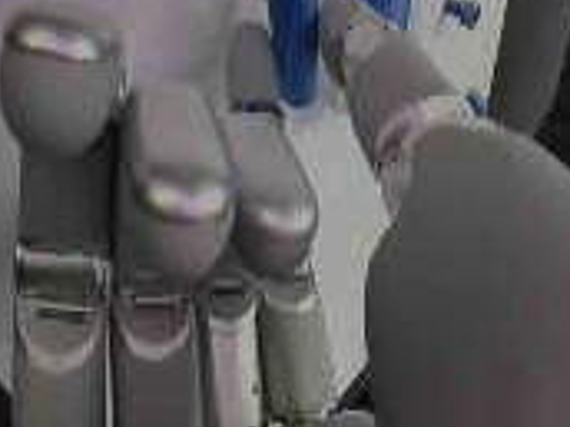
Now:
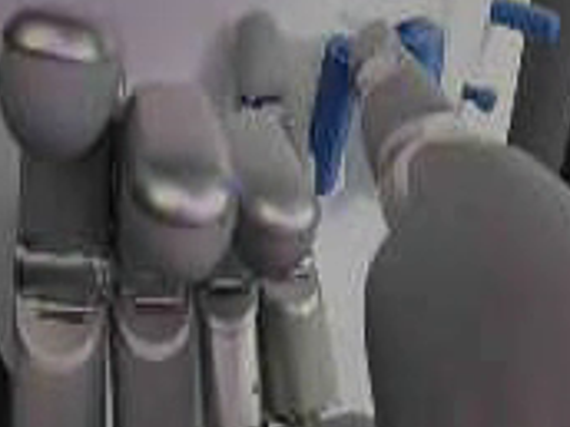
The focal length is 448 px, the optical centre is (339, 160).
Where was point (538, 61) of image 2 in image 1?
out of view
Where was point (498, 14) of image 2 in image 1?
out of view
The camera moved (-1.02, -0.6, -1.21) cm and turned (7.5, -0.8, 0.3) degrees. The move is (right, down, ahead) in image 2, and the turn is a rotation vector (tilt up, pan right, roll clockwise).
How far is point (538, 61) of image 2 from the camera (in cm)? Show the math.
In image 1: out of view, so can't triangulate
Depth ≈ 43.4 cm
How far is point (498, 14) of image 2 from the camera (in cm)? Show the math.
In image 1: out of view, so can't triangulate
Depth ≈ 26.5 cm
